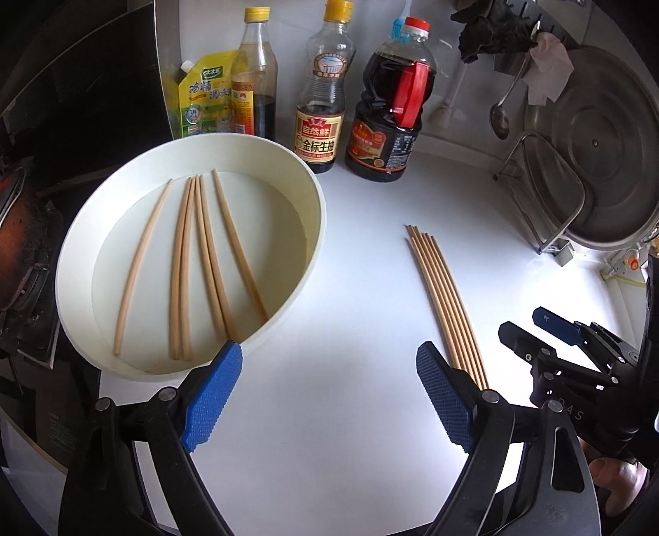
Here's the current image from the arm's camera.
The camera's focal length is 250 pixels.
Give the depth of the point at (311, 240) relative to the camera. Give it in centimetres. around 23.3 cm
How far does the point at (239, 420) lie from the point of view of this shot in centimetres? around 18.6 cm
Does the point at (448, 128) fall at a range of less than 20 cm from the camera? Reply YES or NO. NO
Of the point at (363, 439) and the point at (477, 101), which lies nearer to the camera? the point at (363, 439)
